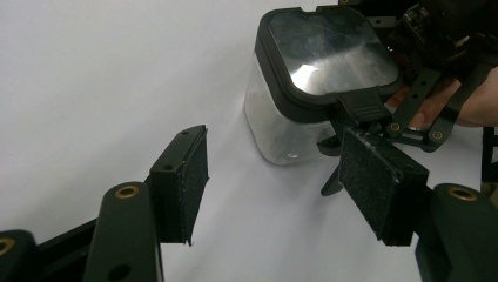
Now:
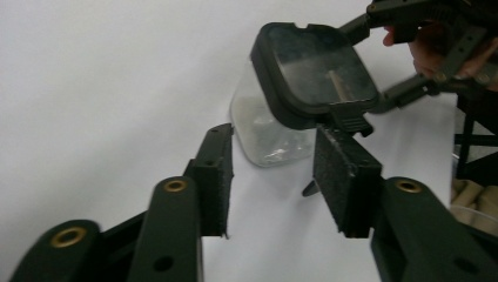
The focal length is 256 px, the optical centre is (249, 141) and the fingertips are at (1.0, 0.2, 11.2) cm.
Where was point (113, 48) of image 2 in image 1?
[119, 47]
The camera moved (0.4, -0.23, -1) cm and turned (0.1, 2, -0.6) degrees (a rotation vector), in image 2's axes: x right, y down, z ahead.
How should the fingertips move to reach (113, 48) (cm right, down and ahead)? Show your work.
In image 1: (119, 47)
Lens distortion: small
Without the rotation = (119, 47) rotated by (-0.1, -2, 0.6) degrees = (109, 44)
Parallax in x = 109 − 113 = -4 px, too small to triangulate
Depth ≈ 22.9 cm
Right of the camera ≈ -12.3 cm
Down from the camera ≈ -8.4 cm
Offset = (right, down, depth) − fingertips = (-12.3, -8.4, 22.9) − (1.0, 0.2, 11.2) = (-13.3, -8.6, 11.7) cm
Between the fingers? no
